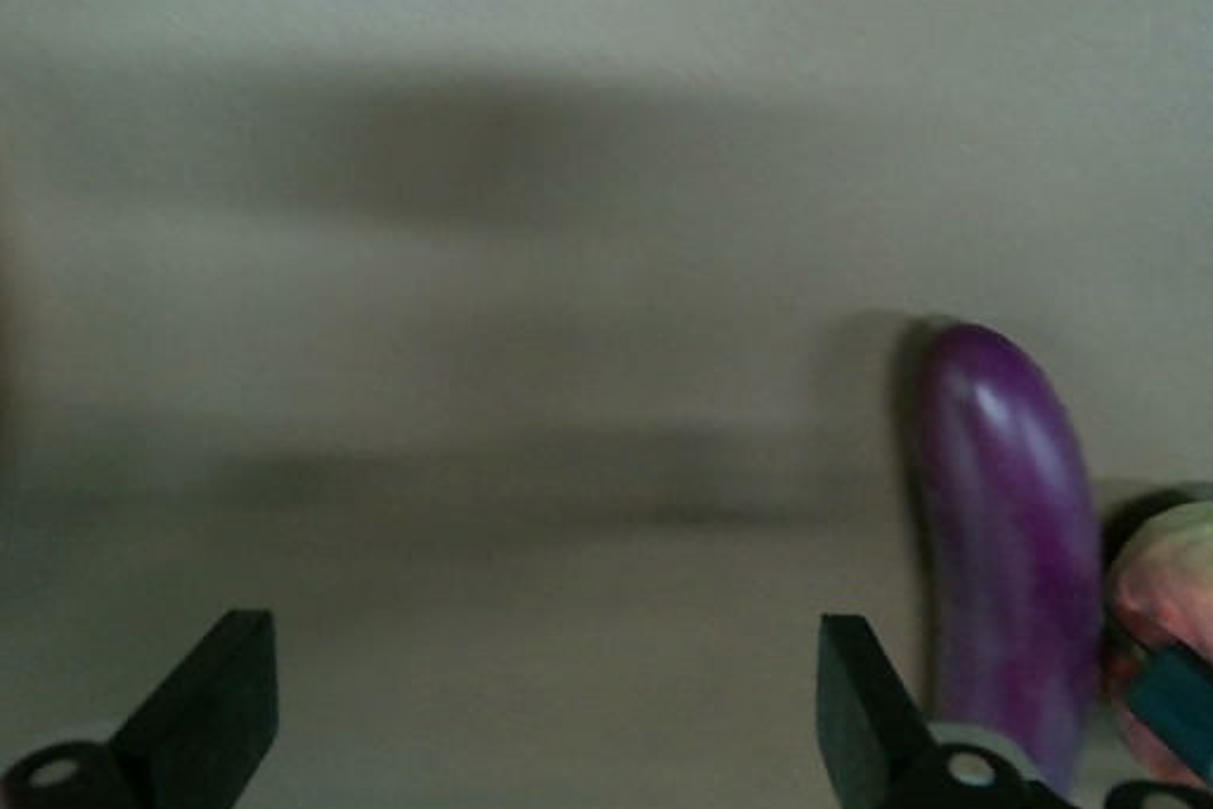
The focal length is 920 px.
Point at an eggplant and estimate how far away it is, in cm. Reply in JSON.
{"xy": [1013, 526], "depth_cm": 21.6}
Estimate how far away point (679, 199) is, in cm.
21.5
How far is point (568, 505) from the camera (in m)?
0.233
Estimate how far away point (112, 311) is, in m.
0.200
